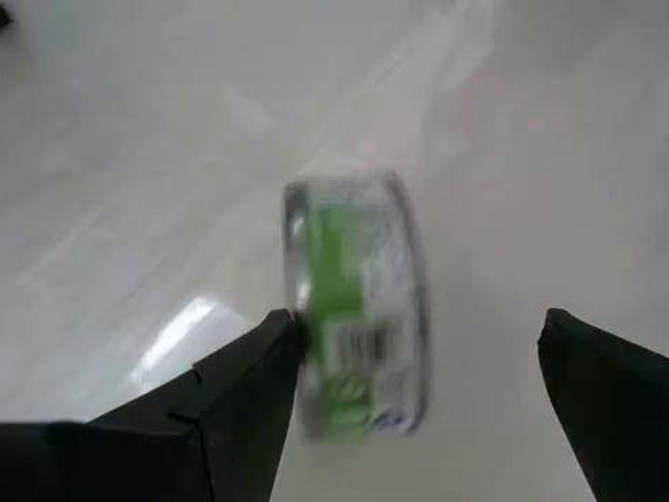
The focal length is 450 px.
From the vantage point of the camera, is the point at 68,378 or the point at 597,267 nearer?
the point at 68,378

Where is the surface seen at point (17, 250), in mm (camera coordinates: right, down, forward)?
(-128, 0, 194)

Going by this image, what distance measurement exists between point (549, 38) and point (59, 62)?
255 mm

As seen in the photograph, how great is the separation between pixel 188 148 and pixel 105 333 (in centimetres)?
8.7

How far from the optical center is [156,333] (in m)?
0.19

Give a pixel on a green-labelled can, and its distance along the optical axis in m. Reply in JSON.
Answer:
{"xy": [351, 300], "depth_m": 0.121}

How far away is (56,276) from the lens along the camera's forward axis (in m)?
0.19

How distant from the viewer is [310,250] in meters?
0.13

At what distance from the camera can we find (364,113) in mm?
226

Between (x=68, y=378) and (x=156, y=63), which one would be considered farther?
(x=156, y=63)

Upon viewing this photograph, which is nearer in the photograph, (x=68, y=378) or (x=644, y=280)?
(x=68, y=378)

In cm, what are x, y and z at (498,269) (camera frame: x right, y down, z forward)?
(7.9, 0.9, 21.0)

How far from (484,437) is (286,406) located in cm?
13.0

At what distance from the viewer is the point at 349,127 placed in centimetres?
22.3

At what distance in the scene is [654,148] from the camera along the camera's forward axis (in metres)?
0.24

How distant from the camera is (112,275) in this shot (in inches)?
7.67

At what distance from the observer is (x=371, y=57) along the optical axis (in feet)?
0.77

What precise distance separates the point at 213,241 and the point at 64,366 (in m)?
0.07
